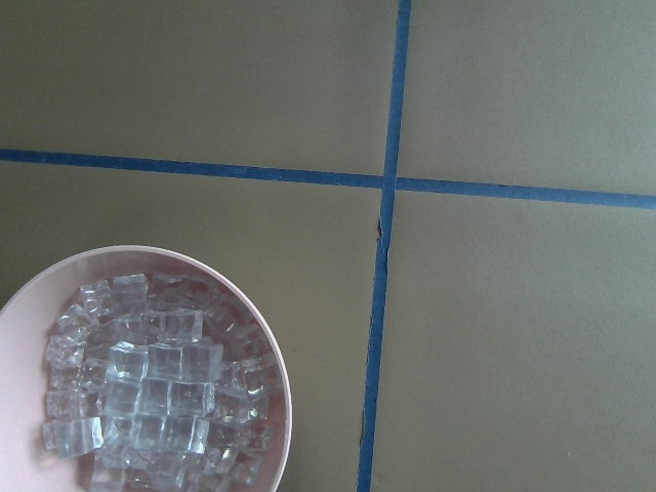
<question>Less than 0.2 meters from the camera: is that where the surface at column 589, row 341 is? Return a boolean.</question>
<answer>false</answer>
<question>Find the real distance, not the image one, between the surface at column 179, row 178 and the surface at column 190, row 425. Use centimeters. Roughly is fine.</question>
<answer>19 centimeters</answer>
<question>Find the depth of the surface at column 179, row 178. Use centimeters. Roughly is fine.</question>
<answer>39 centimeters</answer>
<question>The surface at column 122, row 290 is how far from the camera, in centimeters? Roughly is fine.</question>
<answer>34 centimeters</answer>
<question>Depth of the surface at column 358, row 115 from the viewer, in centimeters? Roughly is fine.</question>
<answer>38 centimeters</answer>
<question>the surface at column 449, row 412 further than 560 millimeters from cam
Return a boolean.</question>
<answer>false</answer>
